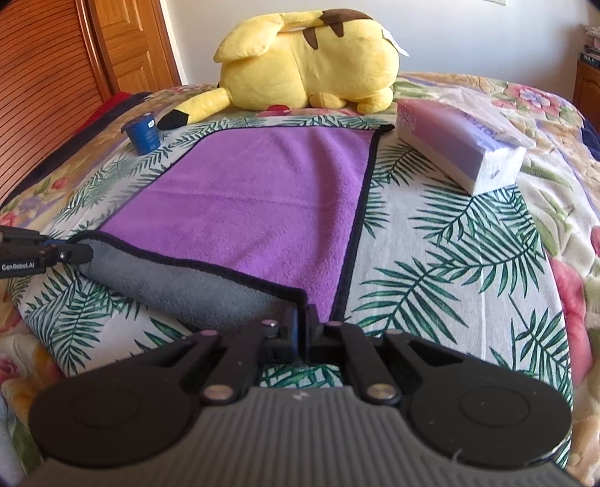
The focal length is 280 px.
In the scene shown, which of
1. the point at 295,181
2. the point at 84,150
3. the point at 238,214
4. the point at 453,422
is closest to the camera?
the point at 453,422

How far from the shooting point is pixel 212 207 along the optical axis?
262 millimetres

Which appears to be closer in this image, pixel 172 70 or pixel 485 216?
pixel 485 216

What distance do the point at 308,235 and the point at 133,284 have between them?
0.487ft

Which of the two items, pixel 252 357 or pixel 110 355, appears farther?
pixel 110 355

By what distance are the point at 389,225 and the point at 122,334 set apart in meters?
0.23

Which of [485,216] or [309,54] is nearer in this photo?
[485,216]

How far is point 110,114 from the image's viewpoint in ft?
2.07

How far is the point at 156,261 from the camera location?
206mm

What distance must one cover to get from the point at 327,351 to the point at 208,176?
274 mm

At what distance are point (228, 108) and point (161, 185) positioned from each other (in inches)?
12.68

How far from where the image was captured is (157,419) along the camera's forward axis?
42 mm

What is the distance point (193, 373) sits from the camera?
6.4cm

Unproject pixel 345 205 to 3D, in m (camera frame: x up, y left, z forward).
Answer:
(0.033, -0.036, 0.229)

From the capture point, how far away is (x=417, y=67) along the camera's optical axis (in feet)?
3.69

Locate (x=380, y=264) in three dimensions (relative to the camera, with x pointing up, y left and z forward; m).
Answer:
(-0.014, -0.057, 0.196)

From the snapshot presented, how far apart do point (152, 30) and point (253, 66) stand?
1438 mm

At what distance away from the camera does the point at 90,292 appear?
207 mm

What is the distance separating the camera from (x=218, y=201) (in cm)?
26.9

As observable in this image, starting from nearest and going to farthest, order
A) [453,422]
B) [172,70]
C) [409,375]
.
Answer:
[453,422]
[409,375]
[172,70]

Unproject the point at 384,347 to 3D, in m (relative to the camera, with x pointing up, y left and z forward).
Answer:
(-0.032, -0.026, 0.081)

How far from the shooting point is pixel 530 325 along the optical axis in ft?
0.46

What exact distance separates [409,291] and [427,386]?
130mm
